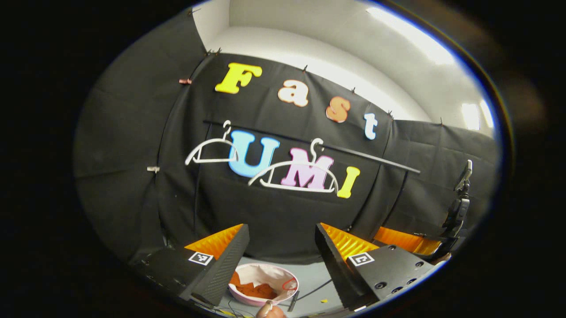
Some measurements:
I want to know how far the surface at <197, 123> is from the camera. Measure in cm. 82.3
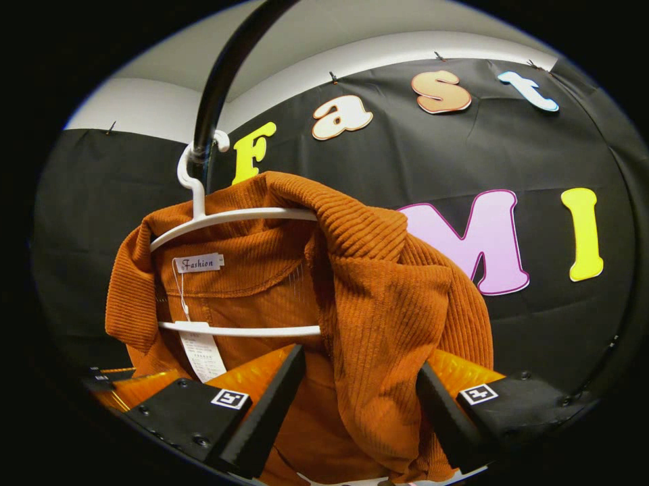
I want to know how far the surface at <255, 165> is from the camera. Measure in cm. 81.4
